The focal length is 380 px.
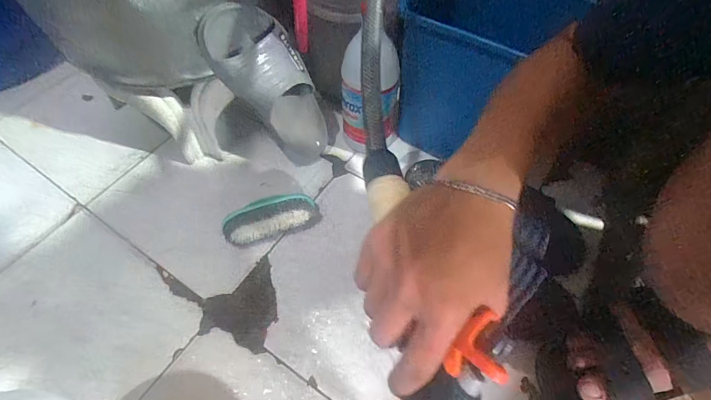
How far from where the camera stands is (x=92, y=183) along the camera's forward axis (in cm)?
63.6

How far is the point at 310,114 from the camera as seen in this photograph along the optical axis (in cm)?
58.8

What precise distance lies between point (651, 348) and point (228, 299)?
0.524m

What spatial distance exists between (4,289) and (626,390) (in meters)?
0.799

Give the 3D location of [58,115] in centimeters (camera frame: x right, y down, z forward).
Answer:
(-61.5, -17.4, 78.3)

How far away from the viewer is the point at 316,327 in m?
0.515

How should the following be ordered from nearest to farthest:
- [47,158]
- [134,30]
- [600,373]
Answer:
[600,373], [134,30], [47,158]

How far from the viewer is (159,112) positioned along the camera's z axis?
0.587 m

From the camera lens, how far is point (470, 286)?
211 mm

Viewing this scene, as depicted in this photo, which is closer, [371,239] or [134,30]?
[371,239]

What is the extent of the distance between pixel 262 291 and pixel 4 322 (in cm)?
33.9

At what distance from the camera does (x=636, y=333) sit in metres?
0.436

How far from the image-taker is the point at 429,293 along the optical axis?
20.7cm

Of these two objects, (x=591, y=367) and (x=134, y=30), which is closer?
(x=591, y=367)

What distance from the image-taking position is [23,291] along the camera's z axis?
527 mm

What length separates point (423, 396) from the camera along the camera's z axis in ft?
0.746

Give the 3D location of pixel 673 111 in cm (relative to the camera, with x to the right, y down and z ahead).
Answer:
(44.1, -12.3, 52.5)

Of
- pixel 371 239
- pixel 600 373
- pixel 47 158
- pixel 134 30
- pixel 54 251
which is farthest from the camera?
pixel 47 158

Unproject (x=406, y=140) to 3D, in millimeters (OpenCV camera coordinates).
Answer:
(89, -104, 657)

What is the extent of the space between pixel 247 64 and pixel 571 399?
0.563 metres

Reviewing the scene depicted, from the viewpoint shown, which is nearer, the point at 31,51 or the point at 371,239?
the point at 371,239

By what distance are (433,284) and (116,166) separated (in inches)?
25.07

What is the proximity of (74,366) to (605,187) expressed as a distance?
2.564 feet
